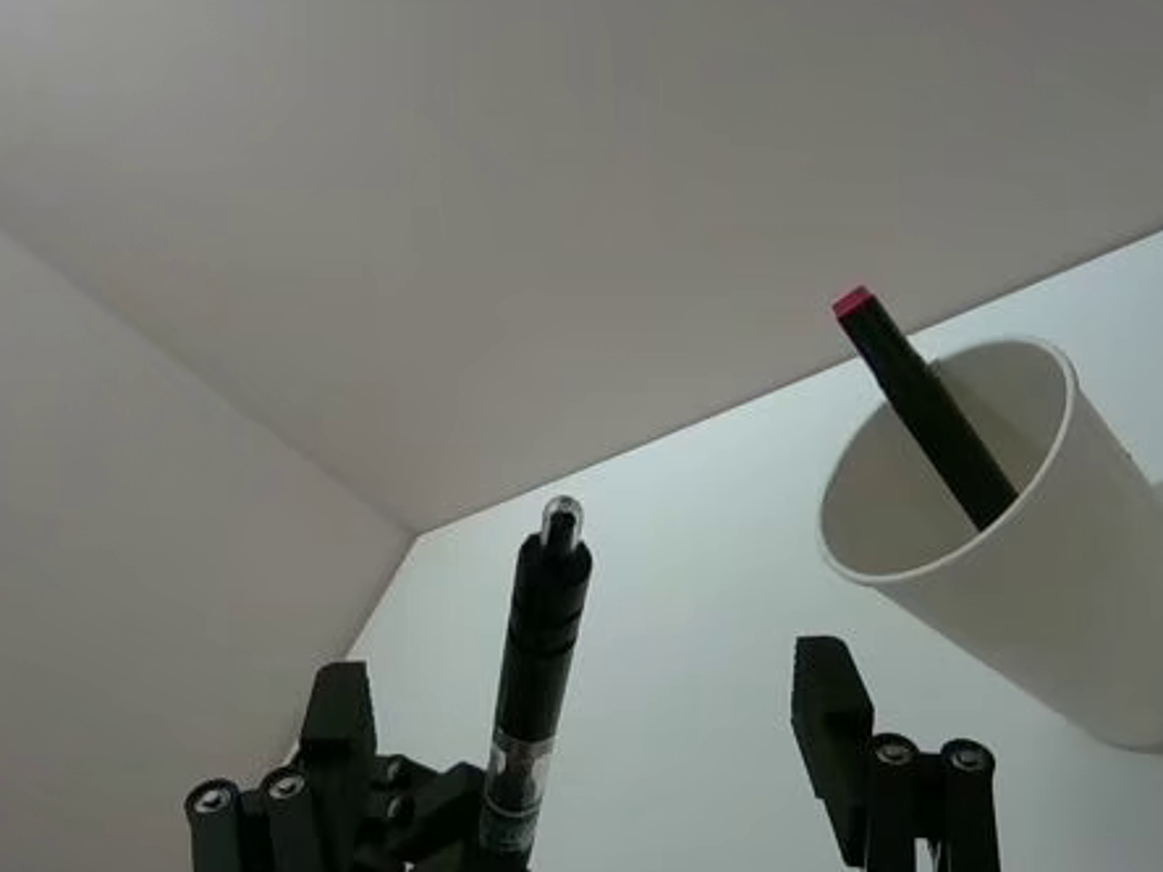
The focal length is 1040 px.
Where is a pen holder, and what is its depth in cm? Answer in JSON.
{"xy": [1083, 593], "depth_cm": 27.5}
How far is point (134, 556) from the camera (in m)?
0.87
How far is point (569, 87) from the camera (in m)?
0.55
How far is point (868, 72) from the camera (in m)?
0.47
